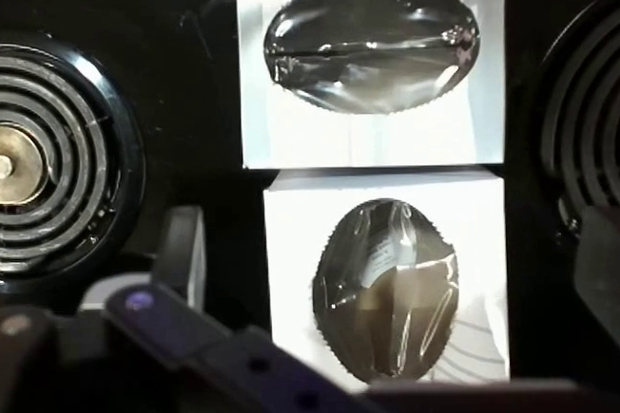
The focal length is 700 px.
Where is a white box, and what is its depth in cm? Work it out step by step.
Location: (454, 197)
Endpoints: (269, 282), (505, 273)
Size in pixels = √((505 − 269)² + (282 − 273)²) = 236 px
Actual size ≈ 11.0 cm
Depth = focal length × actual size / size in pixels = 700 × 11.0 / 236 = 32.6 cm
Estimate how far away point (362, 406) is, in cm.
8.3
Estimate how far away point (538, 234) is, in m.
0.45
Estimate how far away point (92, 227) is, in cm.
47.9
